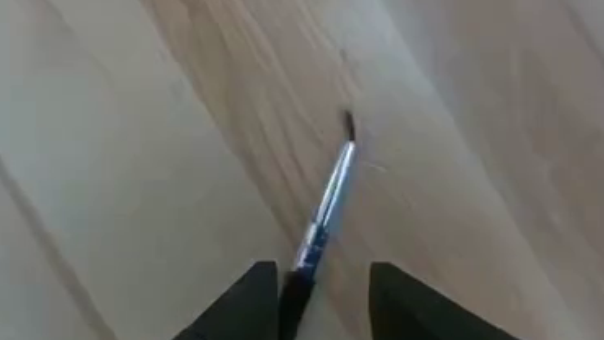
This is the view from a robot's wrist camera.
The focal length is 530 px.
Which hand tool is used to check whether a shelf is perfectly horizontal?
A spirit level
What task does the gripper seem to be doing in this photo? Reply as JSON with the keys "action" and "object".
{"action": "picking up or putting down", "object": "paintbrush"}
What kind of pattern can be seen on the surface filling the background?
Wood grain
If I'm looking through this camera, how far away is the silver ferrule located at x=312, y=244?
approximately 11.4 cm
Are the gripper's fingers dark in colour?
Yes, the gripper's fingers are black.
